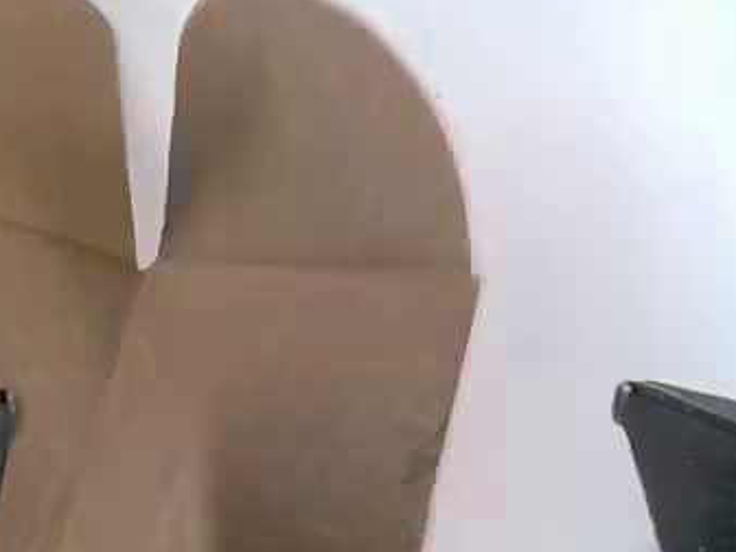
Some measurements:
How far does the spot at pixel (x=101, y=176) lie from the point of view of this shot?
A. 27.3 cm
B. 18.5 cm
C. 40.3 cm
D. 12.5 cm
B.
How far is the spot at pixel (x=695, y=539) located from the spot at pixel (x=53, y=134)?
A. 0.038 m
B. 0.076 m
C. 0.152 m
C.
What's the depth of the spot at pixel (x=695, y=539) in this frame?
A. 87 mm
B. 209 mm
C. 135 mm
A.
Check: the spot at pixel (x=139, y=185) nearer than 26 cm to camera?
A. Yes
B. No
A.
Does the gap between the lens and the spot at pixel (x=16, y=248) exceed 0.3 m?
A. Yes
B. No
B.
